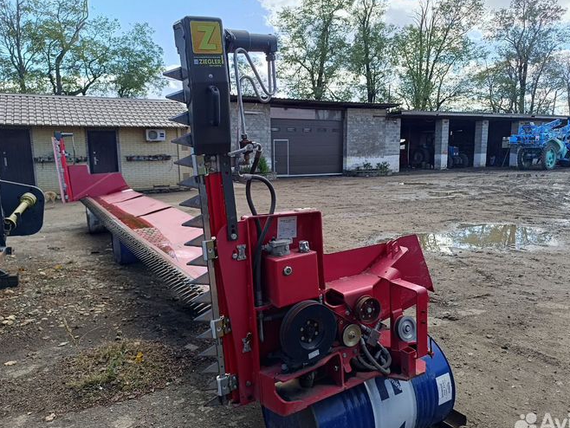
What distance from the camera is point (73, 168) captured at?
763 centimetres

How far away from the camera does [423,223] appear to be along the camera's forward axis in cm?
815

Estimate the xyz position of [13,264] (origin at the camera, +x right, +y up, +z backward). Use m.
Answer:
(-3.56, -0.66, -5.73)

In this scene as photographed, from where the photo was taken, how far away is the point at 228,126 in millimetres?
1826

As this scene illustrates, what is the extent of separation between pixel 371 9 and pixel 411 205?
26.9 metres

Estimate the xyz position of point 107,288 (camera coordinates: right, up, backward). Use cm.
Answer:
(-194, -82, -476)

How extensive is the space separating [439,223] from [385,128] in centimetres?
1464

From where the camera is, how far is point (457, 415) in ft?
7.77

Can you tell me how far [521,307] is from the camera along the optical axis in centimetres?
405

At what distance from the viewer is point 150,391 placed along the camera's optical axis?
9.11 ft

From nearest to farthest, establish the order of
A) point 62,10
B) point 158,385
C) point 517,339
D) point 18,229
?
point 158,385
point 517,339
point 18,229
point 62,10

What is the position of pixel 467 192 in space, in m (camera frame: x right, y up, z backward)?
(5.56, 0.65, -13.00)

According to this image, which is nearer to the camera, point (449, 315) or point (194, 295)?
point (194, 295)

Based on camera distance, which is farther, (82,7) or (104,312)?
(82,7)

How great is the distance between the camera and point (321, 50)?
103 ft

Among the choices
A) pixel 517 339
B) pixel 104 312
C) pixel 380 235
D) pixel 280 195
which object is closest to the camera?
pixel 517 339

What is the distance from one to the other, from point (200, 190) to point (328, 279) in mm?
838

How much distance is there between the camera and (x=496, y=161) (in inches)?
1099

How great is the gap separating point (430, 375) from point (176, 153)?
585 inches

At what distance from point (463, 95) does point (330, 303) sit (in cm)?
3759

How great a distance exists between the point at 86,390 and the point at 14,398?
0.44 m

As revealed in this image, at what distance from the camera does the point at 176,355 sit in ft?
10.6

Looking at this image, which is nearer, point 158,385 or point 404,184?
point 158,385
